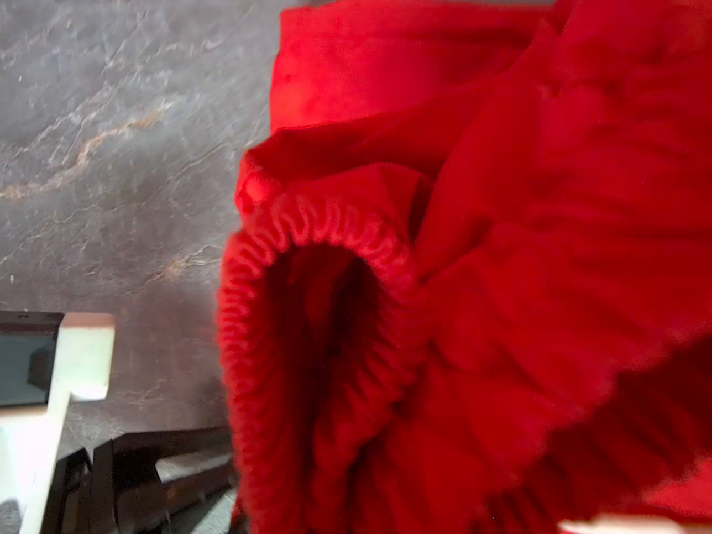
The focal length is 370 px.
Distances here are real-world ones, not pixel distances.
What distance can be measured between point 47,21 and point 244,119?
19.6 cm

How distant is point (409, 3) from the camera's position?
7.54 inches

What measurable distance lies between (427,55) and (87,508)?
0.25 meters

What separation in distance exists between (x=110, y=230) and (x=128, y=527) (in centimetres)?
18.8

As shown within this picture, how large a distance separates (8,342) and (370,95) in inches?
7.42

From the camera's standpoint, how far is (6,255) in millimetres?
280

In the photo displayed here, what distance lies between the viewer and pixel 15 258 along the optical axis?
0.912ft

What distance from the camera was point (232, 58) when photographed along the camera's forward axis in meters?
0.23

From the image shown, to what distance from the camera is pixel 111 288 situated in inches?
10.16

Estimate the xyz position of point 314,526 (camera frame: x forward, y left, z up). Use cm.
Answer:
(6.4, 0.7, -4.0)

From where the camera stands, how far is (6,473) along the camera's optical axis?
136mm

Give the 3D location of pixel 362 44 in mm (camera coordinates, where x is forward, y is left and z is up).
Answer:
(199, -3, 115)

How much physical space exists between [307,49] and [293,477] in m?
0.21

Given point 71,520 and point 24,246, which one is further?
point 24,246

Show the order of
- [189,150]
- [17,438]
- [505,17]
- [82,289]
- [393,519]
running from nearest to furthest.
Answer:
[393,519] < [17,438] < [505,17] < [189,150] < [82,289]

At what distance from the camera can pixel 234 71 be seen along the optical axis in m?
0.23

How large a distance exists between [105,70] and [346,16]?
18.5 cm

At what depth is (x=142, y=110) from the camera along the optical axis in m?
0.25

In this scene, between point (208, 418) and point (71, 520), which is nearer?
point (71, 520)

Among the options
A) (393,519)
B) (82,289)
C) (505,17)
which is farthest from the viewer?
(82,289)

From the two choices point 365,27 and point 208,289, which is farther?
point 208,289

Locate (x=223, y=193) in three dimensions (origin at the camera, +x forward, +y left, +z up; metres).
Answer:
(0.235, 0.088, 0.045)

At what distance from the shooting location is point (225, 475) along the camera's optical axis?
0.18 meters
